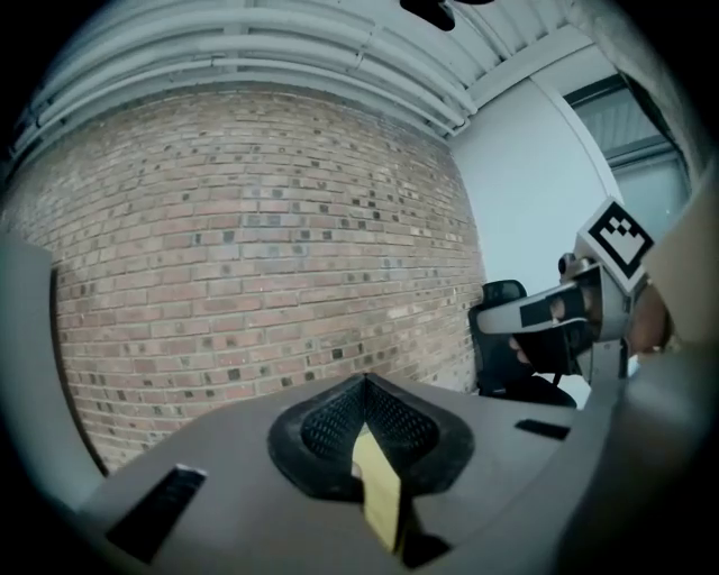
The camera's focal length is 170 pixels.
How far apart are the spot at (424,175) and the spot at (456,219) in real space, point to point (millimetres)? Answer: 401mm
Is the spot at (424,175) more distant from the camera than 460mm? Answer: Yes
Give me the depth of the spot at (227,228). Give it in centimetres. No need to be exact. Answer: 49cm
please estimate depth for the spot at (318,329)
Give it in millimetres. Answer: 611mm
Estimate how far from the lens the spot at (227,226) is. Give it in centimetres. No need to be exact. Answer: 49cm
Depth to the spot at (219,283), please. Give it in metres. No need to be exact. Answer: 0.47m
